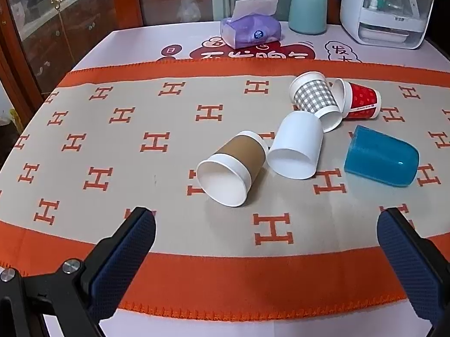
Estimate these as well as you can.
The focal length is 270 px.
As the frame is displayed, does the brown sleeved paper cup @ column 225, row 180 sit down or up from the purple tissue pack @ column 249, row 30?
Down.
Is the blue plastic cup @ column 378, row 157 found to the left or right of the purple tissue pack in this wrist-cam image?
Right.
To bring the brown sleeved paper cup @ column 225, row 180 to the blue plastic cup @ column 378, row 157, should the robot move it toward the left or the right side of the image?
Right.
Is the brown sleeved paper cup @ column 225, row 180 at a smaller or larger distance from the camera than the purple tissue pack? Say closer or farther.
Closer.
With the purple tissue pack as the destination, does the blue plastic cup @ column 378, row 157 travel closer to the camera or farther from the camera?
Farther.
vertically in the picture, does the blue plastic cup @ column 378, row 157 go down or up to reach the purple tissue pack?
Up.
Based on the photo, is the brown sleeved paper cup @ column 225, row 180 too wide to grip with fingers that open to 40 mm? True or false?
True.
